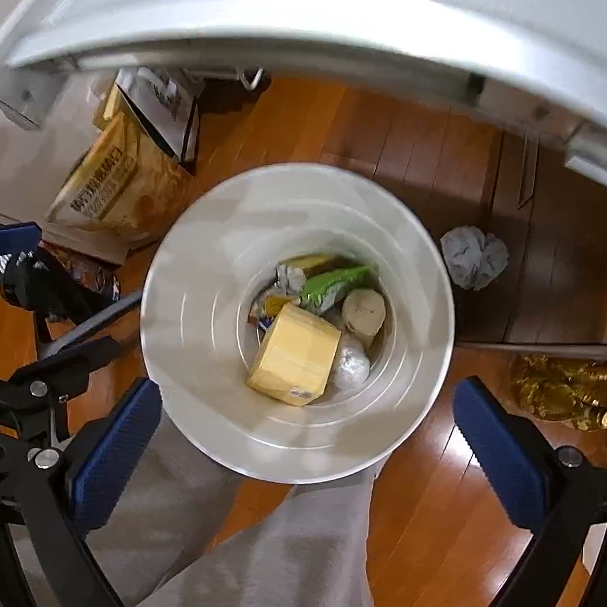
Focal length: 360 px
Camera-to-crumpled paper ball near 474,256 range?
706 millimetres.
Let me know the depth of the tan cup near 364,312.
436 millimetres.
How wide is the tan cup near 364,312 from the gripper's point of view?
57 millimetres.
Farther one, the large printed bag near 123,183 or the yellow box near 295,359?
The large printed bag.
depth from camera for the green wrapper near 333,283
432 millimetres.
